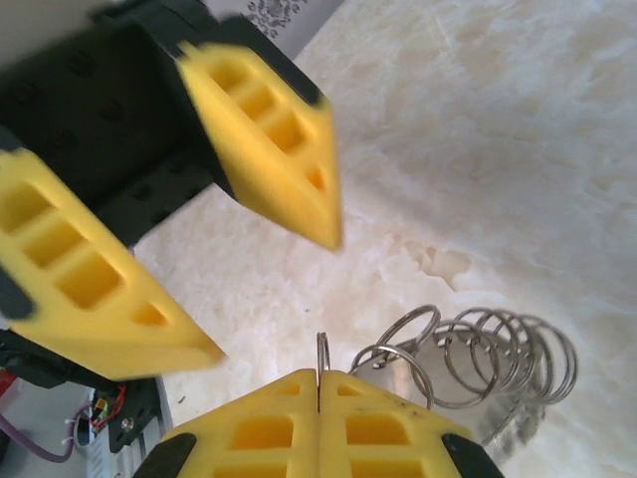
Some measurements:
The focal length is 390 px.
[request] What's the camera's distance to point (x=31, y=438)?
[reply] 0.545 meters.
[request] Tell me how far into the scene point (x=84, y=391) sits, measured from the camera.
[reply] 0.533 meters.
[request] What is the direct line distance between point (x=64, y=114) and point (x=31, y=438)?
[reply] 0.630 meters.
